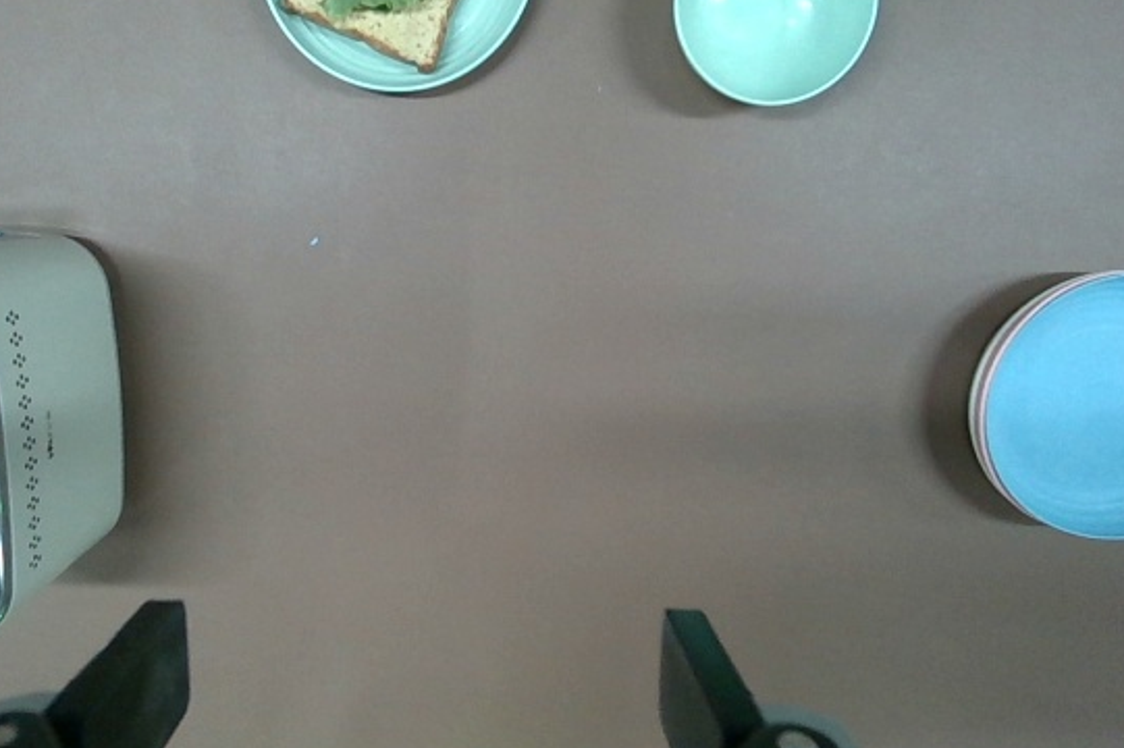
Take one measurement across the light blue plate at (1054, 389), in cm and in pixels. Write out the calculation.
Physical size ≈ 17.7 cm
Edges: (1052, 289), (1052, 524)
Size in pixels = 524 − 289 = 235 px
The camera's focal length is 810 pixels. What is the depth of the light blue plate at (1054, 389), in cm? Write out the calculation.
Depth = focal length × physical size ÷ size in pixels = 810 × 17.7 ÷ 235 = 61.0 cm
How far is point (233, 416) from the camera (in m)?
0.643
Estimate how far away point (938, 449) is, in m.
0.628
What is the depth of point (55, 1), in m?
0.595
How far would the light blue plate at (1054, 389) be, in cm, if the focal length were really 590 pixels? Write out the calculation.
Depth = focal length × physical size ÷ size in pixels = 590 × 17.7 ÷ 235 = 44.4 cm
